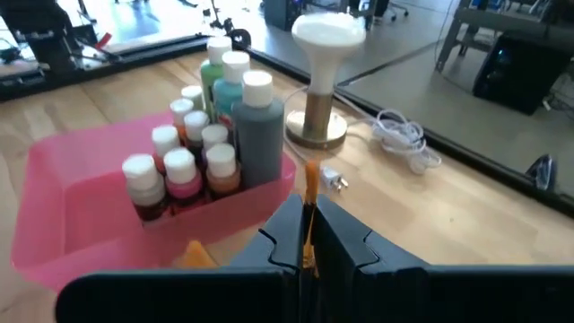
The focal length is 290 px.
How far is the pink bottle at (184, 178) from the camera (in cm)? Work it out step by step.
True size ≈ 3.3 cm
Opposite edges: (166, 184), (200, 174)
Size in pixels = √((200 - 166)² + (184 - 174)²) = 35 px
Depth = focal length · true size / size in pixels = 290 · 3.3 / 35 = 27.3 cm
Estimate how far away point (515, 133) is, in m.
2.070
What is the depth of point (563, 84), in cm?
239.1
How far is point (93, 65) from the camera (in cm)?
59.1
